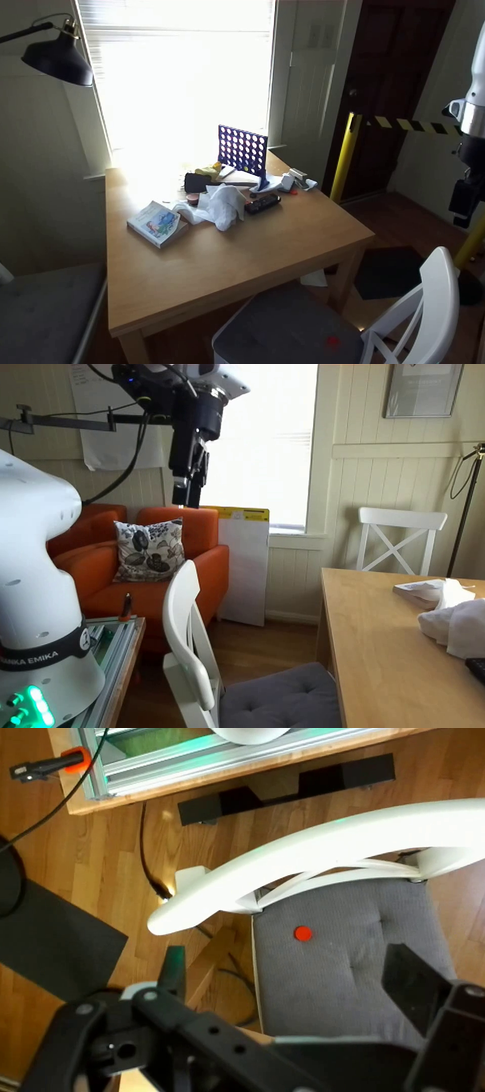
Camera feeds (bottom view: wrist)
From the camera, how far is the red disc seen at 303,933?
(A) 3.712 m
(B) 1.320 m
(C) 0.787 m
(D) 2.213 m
(C) 0.787 m
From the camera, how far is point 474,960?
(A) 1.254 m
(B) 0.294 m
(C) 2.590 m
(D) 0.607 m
(A) 1.254 m
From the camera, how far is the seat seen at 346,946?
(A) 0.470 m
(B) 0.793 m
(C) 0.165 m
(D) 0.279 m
(B) 0.793 m
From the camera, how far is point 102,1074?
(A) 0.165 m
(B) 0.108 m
(B) 0.108 m
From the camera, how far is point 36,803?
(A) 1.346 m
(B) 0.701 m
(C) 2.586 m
(A) 1.346 m
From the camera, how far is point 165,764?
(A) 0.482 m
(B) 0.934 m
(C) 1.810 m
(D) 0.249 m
(A) 0.482 m
